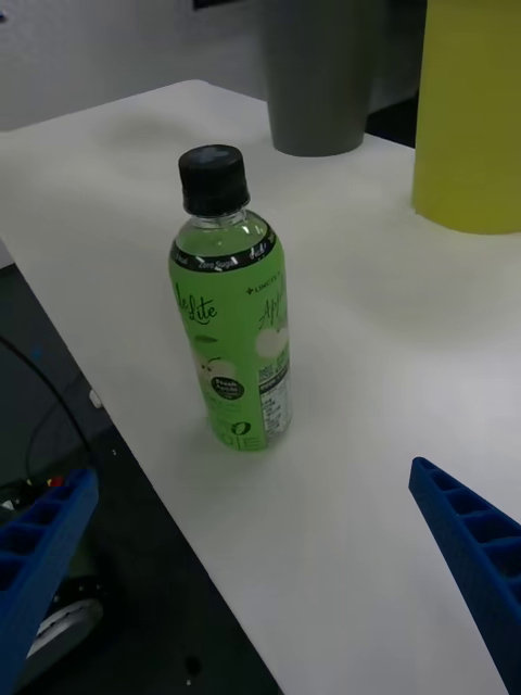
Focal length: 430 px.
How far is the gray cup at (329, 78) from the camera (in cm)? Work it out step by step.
Real size ~ 15.6 cm
Edge pixels: (267, 78), (372, 78)
Size in pixels = 372 - 267 = 105 px
Distance from the camera = focal length * real size / size in pixels = 430 * 15.6 / 105 = 63.9 cm
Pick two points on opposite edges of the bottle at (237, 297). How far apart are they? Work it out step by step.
Real size ~ 5.9 cm
Edge pixels: (177, 300), (286, 295)
Size in pixels = sqrt((286 - 177)**2 + (300 - 295)**2) = 109 px
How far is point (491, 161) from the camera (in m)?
0.435
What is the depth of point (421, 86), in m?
0.464
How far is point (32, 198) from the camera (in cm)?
66.1
